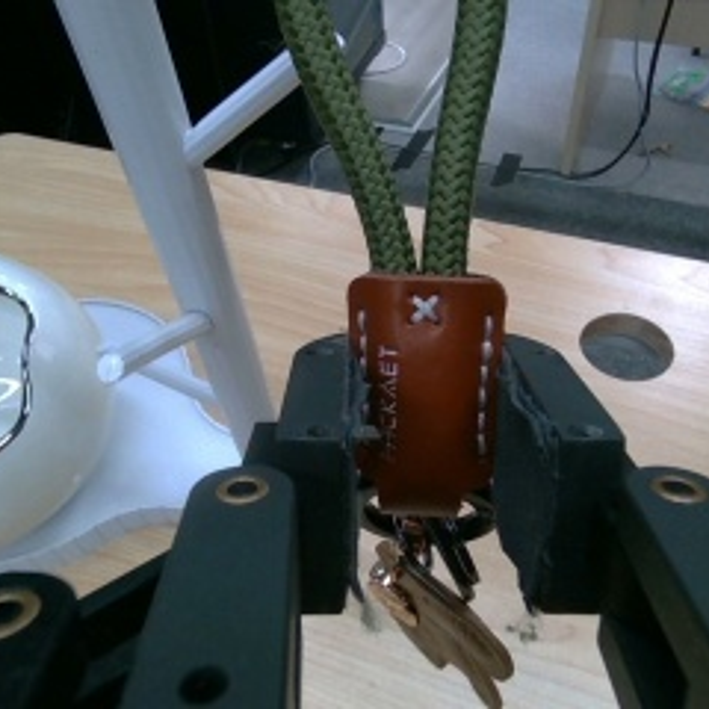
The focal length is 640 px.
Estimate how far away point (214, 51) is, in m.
1.41
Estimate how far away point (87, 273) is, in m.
0.43
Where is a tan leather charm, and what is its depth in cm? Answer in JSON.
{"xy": [426, 317], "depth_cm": 8.9}
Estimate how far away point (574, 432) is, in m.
0.08
